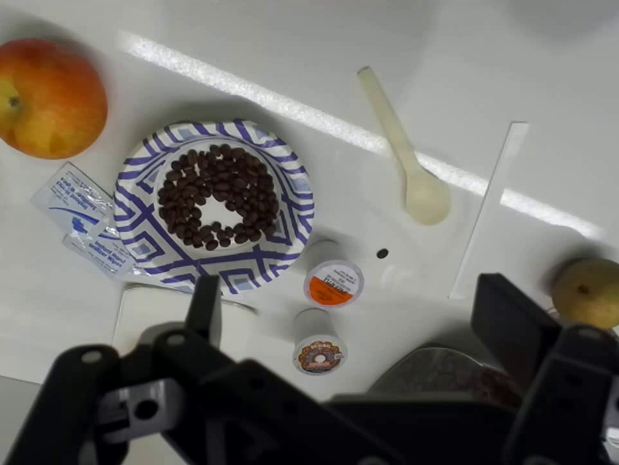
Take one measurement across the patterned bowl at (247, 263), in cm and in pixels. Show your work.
True span ~ 14.8 cm
Edge pixels: (115, 206), (314, 206)
Span in the image = 314 - 115 = 199 px
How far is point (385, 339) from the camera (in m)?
0.476
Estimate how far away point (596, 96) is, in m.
0.361
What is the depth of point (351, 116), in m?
0.358
